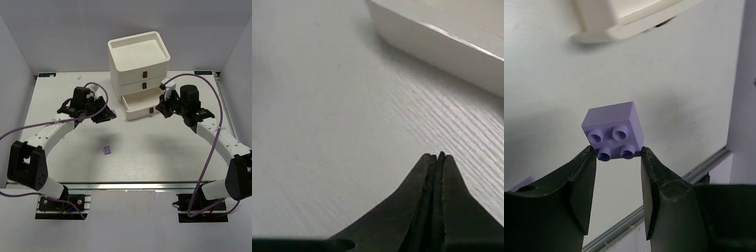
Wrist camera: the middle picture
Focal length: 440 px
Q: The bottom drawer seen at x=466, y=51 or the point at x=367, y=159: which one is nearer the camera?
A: the bottom drawer seen at x=466, y=51
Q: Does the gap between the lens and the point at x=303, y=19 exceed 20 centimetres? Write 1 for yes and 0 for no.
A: 1
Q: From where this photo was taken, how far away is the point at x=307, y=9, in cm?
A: about 36.8 centimetres
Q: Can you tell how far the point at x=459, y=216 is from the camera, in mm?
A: about 91 millimetres
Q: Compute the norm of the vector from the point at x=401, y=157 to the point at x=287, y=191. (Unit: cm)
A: about 8.8 centimetres
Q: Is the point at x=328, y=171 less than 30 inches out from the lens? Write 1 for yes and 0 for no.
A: 1
